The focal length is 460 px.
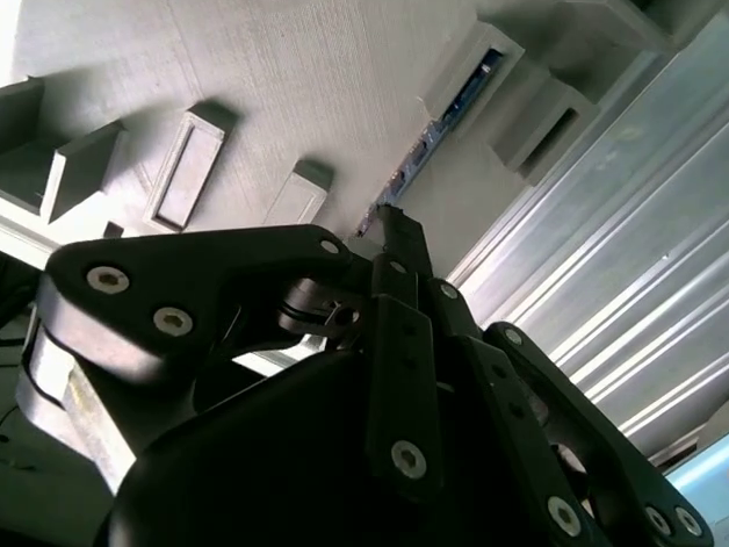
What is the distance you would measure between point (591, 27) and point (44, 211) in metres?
0.22

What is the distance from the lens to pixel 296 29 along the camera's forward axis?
0.17 meters

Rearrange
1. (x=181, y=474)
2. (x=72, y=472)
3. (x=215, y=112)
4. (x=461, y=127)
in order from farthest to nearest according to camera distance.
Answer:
(x=72, y=472)
(x=215, y=112)
(x=461, y=127)
(x=181, y=474)

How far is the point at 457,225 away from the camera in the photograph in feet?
0.70

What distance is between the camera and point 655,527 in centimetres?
8.1

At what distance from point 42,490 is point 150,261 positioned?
6.655 ft

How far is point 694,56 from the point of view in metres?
0.18

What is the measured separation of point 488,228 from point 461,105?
70mm

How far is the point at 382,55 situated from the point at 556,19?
0.07m

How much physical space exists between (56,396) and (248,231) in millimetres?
50

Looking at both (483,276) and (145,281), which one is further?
(483,276)

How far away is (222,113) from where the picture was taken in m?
0.19

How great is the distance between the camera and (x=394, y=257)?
13.3cm

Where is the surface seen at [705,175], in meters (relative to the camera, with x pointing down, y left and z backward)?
(-0.043, -0.151, -0.202)

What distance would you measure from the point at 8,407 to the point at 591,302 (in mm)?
1701

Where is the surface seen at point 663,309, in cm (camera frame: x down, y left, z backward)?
(1.9, -15.7, -24.1)

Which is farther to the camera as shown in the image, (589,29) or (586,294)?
(586,294)

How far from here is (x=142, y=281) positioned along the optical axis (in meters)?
0.08

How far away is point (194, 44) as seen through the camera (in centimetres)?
17.3

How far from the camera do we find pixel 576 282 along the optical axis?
0.768 ft

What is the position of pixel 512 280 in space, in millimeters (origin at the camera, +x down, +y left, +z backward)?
(4, -75, -234)

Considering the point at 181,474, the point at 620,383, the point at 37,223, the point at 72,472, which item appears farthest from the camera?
the point at 72,472

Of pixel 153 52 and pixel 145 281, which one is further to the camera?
pixel 153 52
